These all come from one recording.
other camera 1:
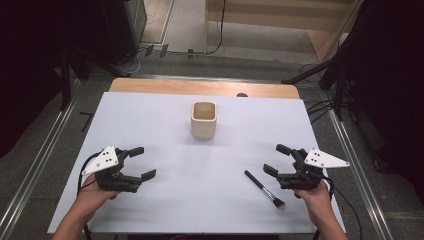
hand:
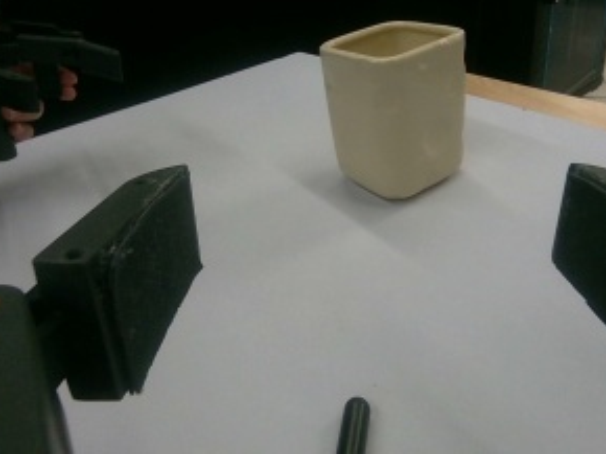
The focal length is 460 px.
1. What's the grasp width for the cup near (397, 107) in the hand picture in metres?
About 0.10 metres
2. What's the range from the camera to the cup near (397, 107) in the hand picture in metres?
About 0.29 metres
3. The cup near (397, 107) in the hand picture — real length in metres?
About 0.14 metres
